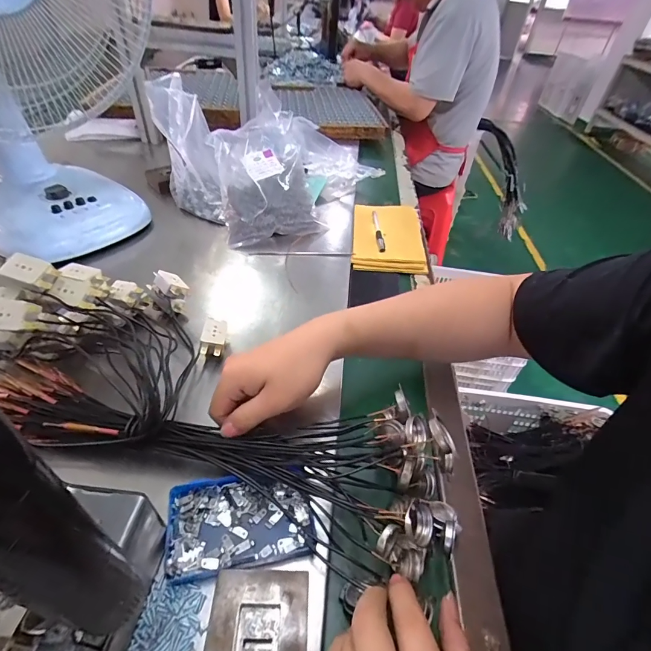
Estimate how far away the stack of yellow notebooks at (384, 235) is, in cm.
69.2
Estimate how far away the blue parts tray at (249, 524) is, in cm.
30.1
